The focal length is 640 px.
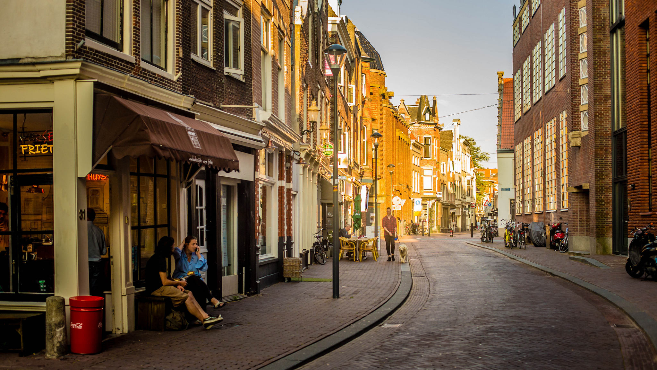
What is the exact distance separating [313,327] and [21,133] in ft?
15.7

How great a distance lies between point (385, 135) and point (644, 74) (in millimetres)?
36378

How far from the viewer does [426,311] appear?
11430 millimetres

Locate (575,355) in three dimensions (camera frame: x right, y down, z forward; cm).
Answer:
(288, 199, 743)

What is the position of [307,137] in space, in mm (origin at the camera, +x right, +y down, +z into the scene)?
(-727, -1624, 21688)

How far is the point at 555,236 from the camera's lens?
27.2 metres

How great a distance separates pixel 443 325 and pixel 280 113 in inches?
358

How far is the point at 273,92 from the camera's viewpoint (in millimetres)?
16297

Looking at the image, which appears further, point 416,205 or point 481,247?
point 416,205

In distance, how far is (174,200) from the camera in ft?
34.6

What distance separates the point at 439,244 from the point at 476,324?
26.7m

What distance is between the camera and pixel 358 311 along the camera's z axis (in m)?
11.0

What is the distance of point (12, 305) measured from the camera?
8.05 m

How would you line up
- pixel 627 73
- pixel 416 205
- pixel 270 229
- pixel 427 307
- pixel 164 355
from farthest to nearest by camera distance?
1. pixel 416 205
2. pixel 627 73
3. pixel 270 229
4. pixel 427 307
5. pixel 164 355

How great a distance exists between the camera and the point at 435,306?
1188 cm

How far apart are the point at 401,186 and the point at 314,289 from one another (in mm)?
46999

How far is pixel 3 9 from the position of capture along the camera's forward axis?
8.07 m

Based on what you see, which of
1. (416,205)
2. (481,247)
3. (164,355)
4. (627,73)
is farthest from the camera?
(416,205)

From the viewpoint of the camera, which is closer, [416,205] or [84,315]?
[84,315]

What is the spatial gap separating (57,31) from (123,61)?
1.18m

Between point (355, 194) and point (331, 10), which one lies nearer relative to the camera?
point (331, 10)

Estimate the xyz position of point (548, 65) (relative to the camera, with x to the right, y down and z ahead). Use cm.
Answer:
(1087, -590, 3141)

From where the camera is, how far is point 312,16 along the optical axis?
23.7 meters
